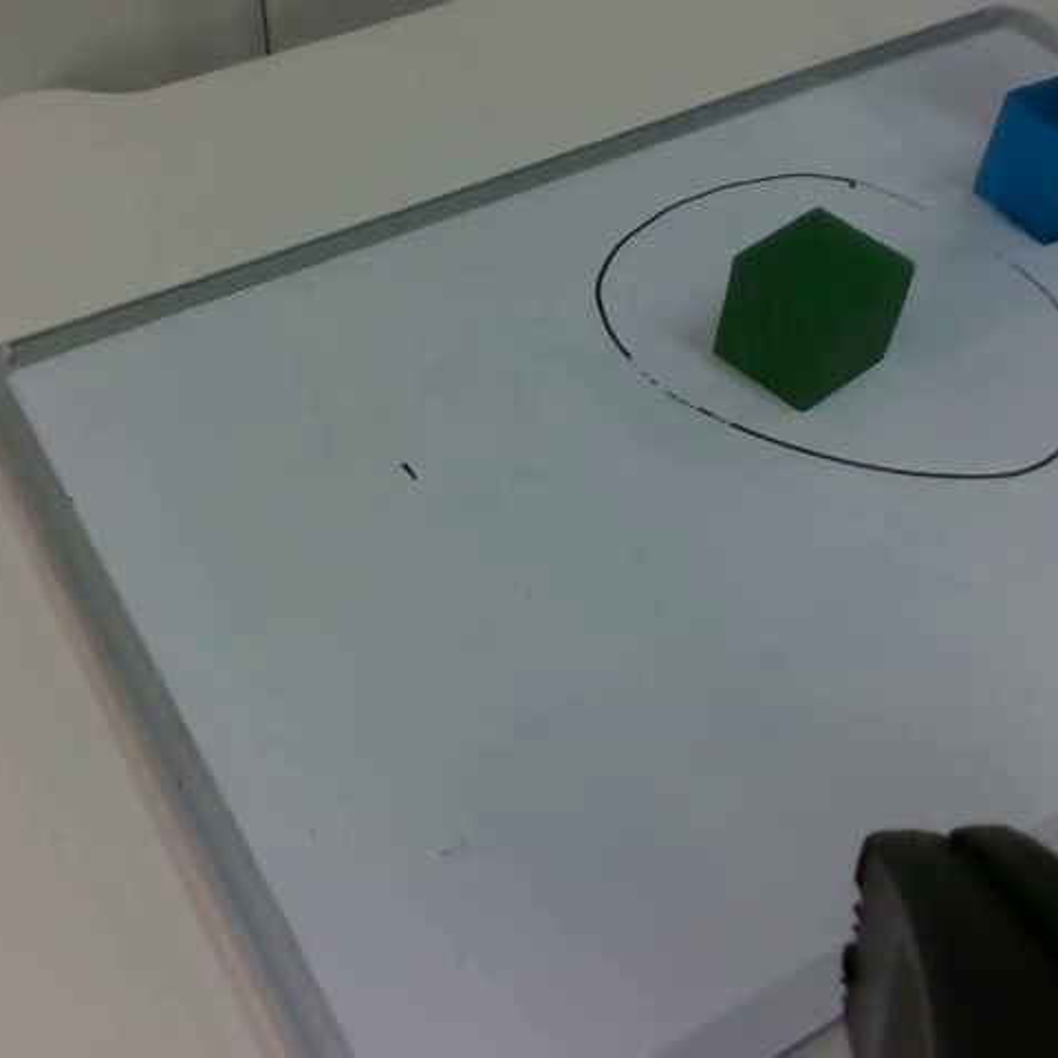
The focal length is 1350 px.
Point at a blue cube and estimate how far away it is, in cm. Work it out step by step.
Position in the image: (1048, 170)
Edges: (1044, 82), (1044, 241)
Apparent span = 241 - 82 = 159 px
Physical span ~ 7.0 cm
Depth = focal length * physical span / apparent span = 1350 * 7.0 / 159 = 59.4 cm
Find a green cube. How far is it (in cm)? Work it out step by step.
Position in the image: (816, 296)
Edges: (764, 384), (854, 230)
Apparent span = sqrt((854 - 764)**2 + (384 - 230)**2) = 178 px
Physical span ~ 6.8 cm
Depth = focal length * physical span / apparent span = 1350 * 6.8 / 178 = 51.6 cm
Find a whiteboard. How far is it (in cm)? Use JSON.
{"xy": [547, 649], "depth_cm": 47.0}
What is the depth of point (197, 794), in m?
0.434
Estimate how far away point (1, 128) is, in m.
0.691
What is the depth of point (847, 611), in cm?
47.8
